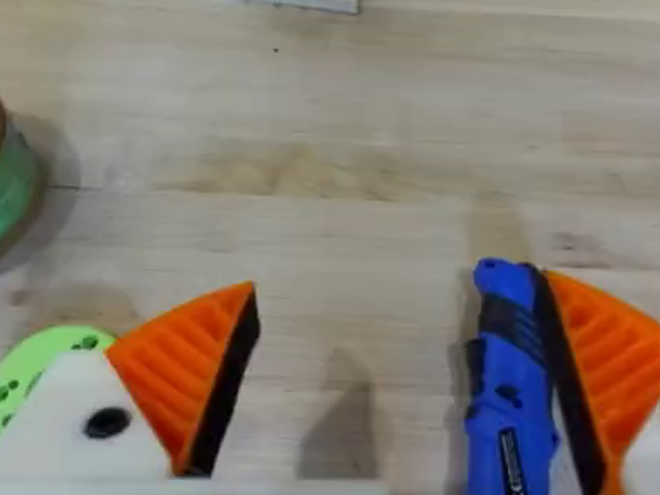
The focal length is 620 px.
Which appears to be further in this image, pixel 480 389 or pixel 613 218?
pixel 613 218

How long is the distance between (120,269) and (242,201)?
94 millimetres

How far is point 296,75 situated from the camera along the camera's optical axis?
0.492 m

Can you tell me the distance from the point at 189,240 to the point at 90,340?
92 mm

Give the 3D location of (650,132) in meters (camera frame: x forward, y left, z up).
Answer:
(0.453, -0.244, 0.088)

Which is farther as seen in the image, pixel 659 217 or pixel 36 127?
pixel 36 127

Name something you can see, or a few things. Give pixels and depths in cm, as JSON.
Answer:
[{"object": "blue screwdriver", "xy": [510, 407], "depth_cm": 34.1}]

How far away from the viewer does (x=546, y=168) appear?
44.7cm

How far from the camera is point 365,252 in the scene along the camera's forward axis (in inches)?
16.91

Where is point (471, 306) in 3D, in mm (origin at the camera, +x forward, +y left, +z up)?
(409, -96, -40)

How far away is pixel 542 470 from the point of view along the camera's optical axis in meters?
0.331

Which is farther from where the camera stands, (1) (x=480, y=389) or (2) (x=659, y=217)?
(2) (x=659, y=217)

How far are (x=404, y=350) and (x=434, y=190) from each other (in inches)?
4.78

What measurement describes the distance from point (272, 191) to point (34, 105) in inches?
7.91

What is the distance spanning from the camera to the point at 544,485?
0.327m

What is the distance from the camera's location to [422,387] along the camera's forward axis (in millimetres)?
390

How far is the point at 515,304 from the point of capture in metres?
0.369

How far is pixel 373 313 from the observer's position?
0.412 metres
